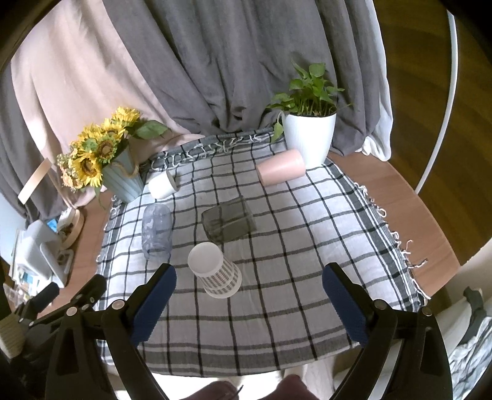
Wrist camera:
Suppose a cable pulls the pink cup located at (x=280, y=167) and the checked paper cup located at (x=215, y=270) toward the lens at the same speed. Does the pink cup located at (x=280, y=167) arrive first?
=> no
If the camera pans right, will the white cup located at (x=163, y=184) drift toward the middle of the frame?
=> no
